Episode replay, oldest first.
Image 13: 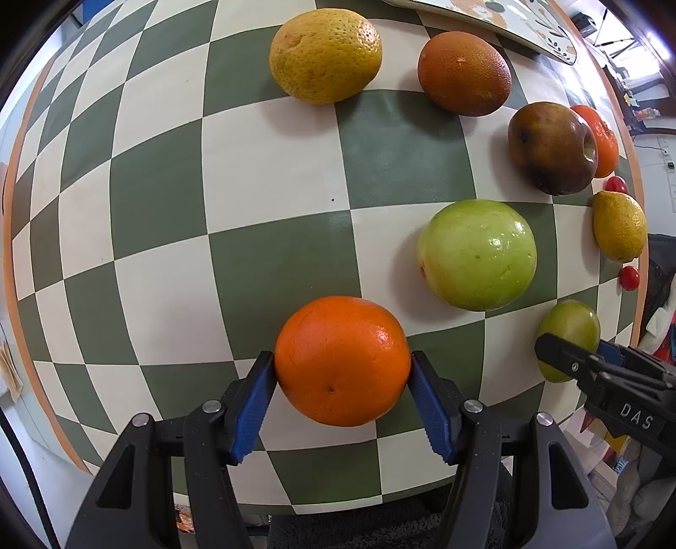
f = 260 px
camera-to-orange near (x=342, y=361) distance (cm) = 9.5
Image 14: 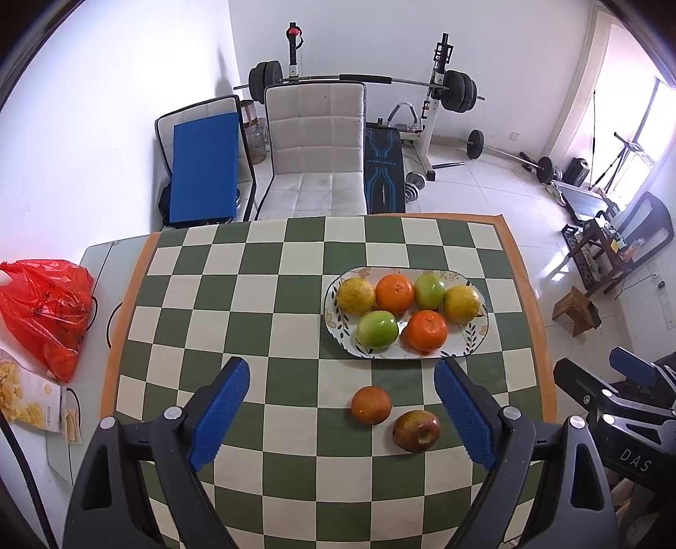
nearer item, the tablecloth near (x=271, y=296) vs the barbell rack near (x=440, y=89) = tablecloth
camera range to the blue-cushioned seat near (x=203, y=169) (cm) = 80.6
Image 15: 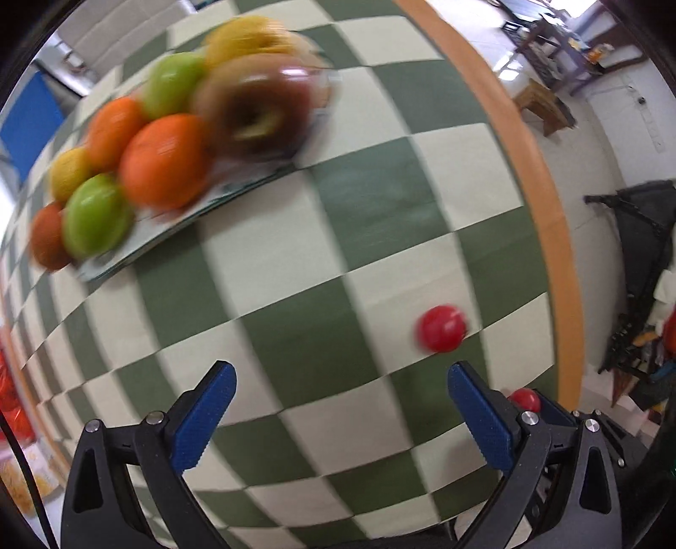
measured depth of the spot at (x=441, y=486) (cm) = 17.7
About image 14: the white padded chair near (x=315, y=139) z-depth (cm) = 91.9
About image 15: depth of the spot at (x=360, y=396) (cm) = 16.6
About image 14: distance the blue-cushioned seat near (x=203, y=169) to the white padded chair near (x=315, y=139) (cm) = 45.6
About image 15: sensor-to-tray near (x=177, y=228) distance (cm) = 13.2
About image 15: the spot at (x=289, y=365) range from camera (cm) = 16.4
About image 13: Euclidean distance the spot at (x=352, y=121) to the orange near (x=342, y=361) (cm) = 11.0
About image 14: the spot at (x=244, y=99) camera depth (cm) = 154.6
